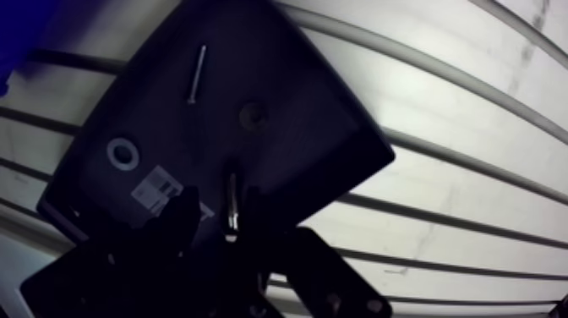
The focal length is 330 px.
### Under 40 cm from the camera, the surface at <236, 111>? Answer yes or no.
yes

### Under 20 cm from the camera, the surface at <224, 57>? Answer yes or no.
yes

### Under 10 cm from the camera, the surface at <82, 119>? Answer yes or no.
no

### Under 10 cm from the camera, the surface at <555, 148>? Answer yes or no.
no

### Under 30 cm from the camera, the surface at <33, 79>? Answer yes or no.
yes

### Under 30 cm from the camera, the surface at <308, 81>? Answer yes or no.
yes

